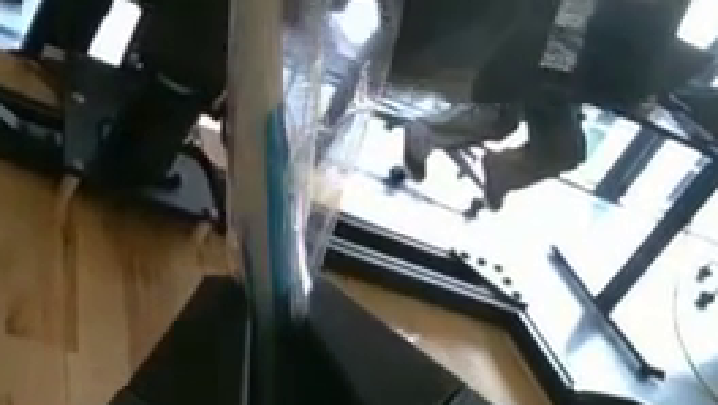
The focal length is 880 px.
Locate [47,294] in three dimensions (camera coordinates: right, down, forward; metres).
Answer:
(-0.183, 0.055, 0.497)

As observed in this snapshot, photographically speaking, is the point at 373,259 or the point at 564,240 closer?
the point at 373,259

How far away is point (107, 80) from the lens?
71.4 centimetres

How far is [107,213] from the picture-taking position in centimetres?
60.2

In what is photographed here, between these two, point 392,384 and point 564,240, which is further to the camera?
point 564,240

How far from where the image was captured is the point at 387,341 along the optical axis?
0.09 metres

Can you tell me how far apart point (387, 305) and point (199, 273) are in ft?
0.59

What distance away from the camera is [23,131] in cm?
58.2

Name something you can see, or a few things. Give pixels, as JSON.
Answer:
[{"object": "wrapped toothbrush", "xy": [276, 23]}]

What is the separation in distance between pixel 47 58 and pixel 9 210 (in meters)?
0.23

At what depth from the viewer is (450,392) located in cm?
7.6

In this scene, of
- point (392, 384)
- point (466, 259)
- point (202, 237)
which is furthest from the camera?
point (466, 259)

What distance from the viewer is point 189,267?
60.7 cm

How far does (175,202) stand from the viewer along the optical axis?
637 millimetres

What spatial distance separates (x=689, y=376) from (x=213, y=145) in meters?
3.15

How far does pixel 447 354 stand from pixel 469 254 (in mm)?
159

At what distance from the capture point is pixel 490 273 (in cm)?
85.0

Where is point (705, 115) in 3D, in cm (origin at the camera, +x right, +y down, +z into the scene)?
(109.1, -28.7, 306.2)
